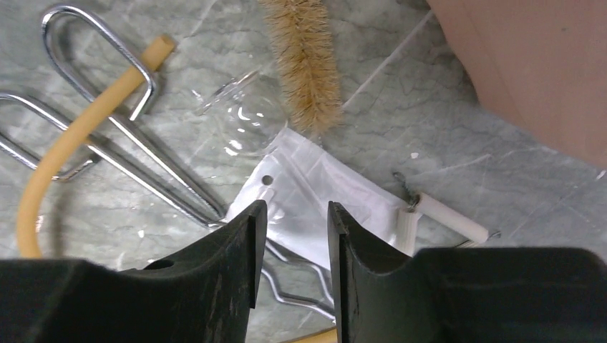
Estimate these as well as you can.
the amber rubber tube at column 99, row 110 horizontal side vs hand = left
the brush at column 295, row 18 forward offset from the fingertips along the gripper's pointing direction (centimetres) = 6.0
end effector to the amber rubber tube at column 99, row 110 axial (centimetres) = 2.2
